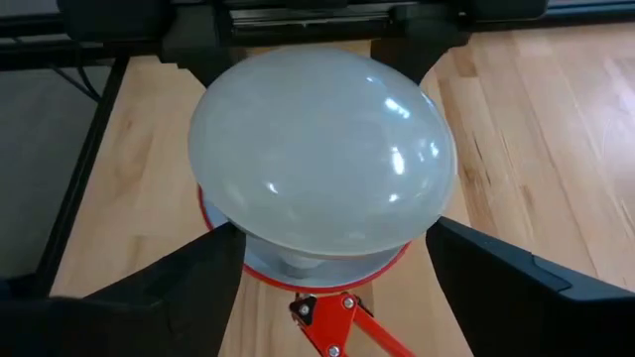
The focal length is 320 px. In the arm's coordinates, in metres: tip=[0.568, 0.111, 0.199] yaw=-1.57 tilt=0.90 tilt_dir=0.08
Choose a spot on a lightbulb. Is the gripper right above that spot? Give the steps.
Lightbulb: at (321, 149)
Where the gripper would land: (347, 234)
Offset right in the picture: about -0.005 m
Offset up in the picture: about 0.012 m
Picture right, in the arm's axes = (cos(yaw), sin(yaw)) = (cos(-1.57), sin(-1.57)) = (0.001, -1.000)
Picture up, in the arm's axes = (-sin(yaw), cos(yaw)) = (1.000, 0.001)
Move = offset right * picture right + offset up * picture up = -0.005 * (0.001, -1.000) + 0.012 * (1.000, 0.001) = (0.012, 0.005) m
Goal = tip + move = (0.568, 0.111) + (0.012, 0.005) = (0.580, 0.116) m
Length of the move = sqrt(0.012^2 + 0.005^2) = 0.013 m
Lined up (within 0.02 m)? 0.013 < 0.02, so yes
